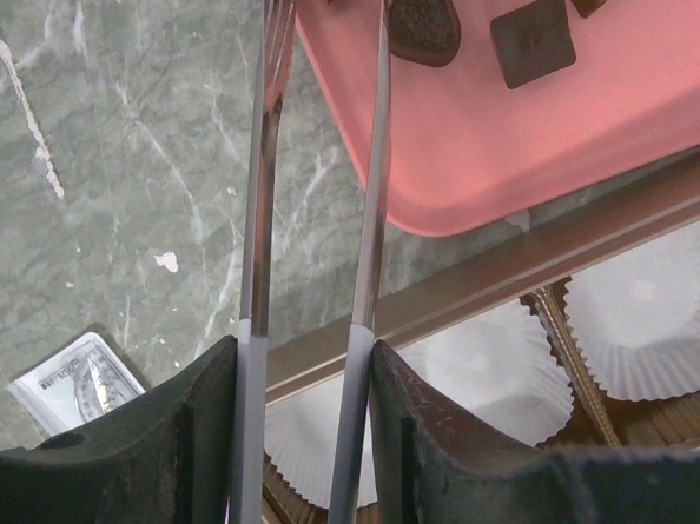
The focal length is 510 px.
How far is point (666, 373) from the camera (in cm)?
23.3
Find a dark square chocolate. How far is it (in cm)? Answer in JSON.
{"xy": [532, 35], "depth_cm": 19.2}
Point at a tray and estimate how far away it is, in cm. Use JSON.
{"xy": [691, 67], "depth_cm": 20.1}
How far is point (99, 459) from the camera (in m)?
0.063
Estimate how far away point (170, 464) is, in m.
0.081
